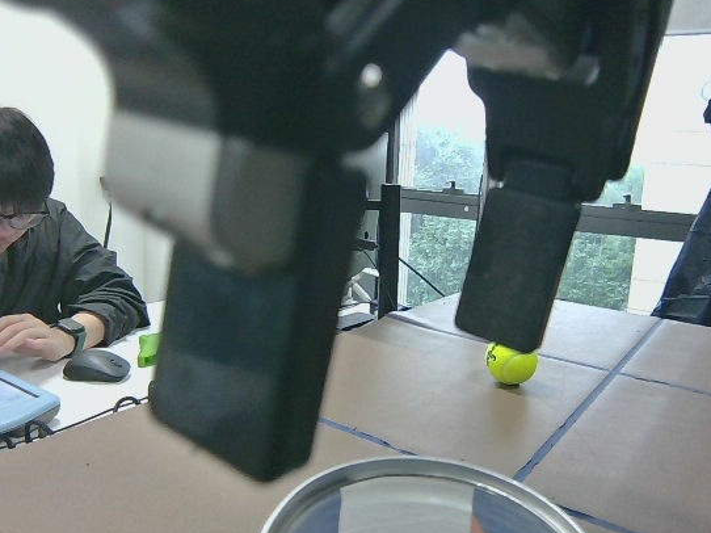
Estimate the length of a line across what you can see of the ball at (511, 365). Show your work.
Actual size ≈ 6.3 cm
Edge pixels: (486, 360), (535, 370)
Size in the image = √((535 - 486)² + (370 - 360)²) = 50 px
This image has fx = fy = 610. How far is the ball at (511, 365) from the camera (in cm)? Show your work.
Distance = focal length · actual size / size in the image = 610 · 6.3 / 50 = 76.9 cm
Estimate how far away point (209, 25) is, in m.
0.07
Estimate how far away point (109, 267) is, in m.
1.30
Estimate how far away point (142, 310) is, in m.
1.29
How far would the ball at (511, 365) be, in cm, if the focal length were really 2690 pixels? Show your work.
Distance = focal length · actual size / size in the image = 2690 · 6.3 / 50 = 338.9 cm
